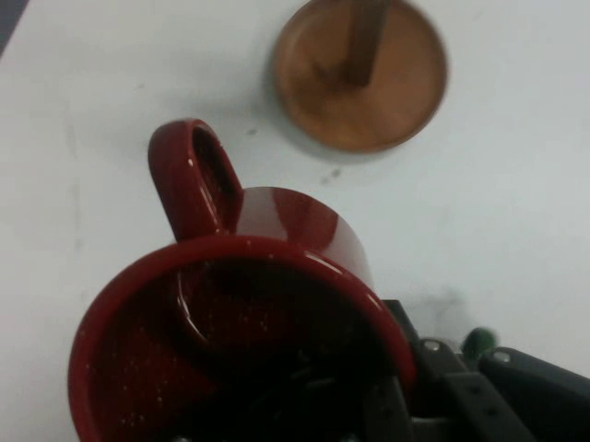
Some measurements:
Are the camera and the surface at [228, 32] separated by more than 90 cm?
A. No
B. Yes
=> A. No
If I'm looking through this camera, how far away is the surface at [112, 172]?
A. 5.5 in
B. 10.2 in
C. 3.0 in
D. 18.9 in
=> D. 18.9 in
